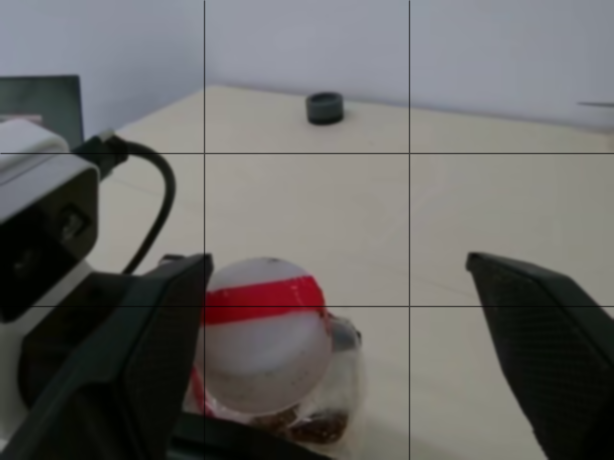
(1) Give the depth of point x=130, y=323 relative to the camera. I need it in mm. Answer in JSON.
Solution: {"value_mm": 64}
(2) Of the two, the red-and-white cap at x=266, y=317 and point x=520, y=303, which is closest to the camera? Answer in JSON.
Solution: {"value": "point x=520, y=303"}
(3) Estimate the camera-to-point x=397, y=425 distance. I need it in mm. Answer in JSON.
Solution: {"value_mm": 248}
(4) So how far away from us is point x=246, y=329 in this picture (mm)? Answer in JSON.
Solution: {"value_mm": 101}
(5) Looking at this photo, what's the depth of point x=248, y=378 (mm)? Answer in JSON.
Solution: {"value_mm": 98}
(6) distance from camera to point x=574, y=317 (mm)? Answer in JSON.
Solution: {"value_mm": 66}
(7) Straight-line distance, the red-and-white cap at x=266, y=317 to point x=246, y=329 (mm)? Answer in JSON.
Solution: {"value_mm": 6}
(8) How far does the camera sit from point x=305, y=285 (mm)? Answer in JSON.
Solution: {"value_mm": 110}
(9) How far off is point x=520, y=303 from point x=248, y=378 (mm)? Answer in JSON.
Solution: {"value_mm": 67}
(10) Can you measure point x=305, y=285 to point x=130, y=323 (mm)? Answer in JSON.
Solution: {"value_mm": 55}
